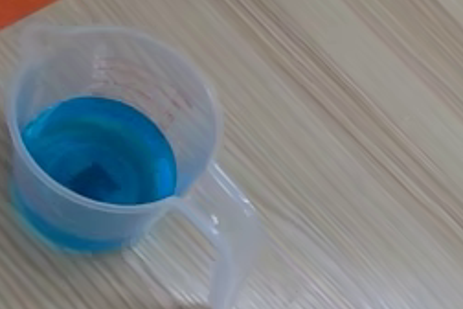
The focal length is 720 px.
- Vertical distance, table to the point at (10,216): 0.0 centimeters
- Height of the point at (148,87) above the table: 5.8 centimeters
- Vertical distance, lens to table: 36.6 centimeters
